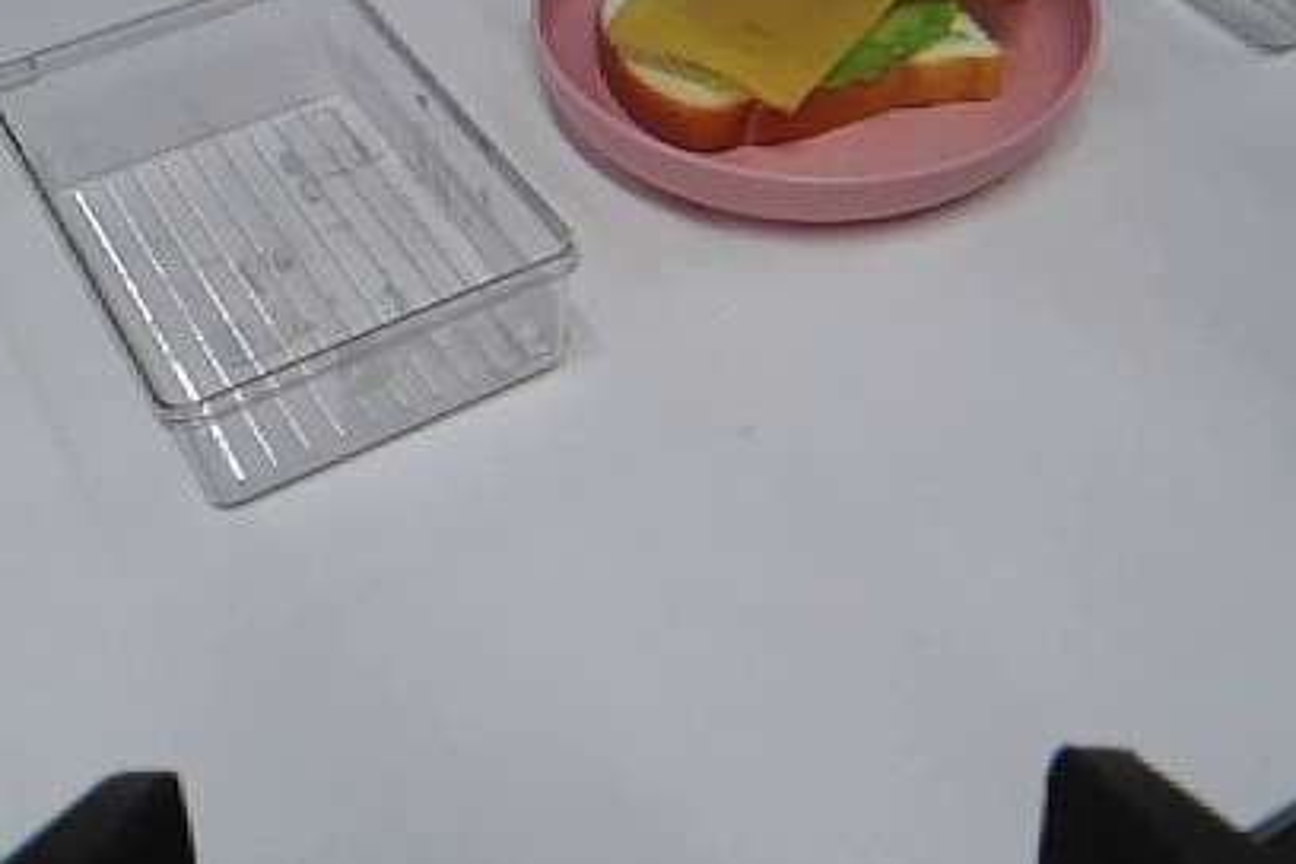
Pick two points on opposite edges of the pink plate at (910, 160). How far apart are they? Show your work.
Real size ≈ 20.5 cm
Opposite edges: (538, 38), (1094, 38)
Size in pixels = 1094 - 538 = 556 px
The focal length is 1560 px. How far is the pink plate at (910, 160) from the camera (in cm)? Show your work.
Depth = focal length * real size / size in pixels = 1560 * 20.5 / 556 = 57.5 cm
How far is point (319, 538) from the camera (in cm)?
46.1
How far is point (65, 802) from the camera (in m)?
0.406
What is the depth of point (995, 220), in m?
0.547
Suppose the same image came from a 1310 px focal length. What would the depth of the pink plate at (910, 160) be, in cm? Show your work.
Depth = focal length * real size / size in pixels = 1310 * 20.5 / 556 = 48.3 cm
